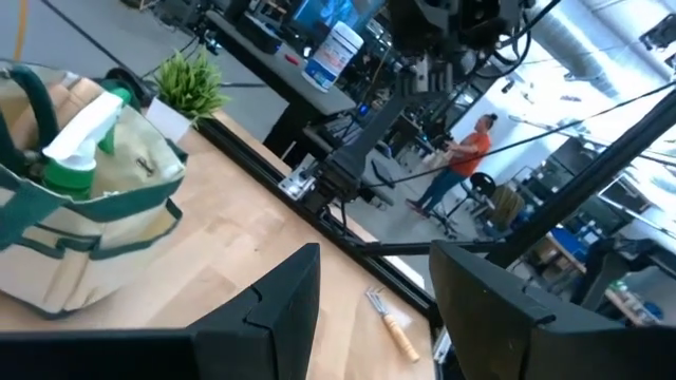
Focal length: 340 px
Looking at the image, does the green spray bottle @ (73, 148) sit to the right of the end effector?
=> no
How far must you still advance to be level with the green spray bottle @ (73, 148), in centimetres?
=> 14.5
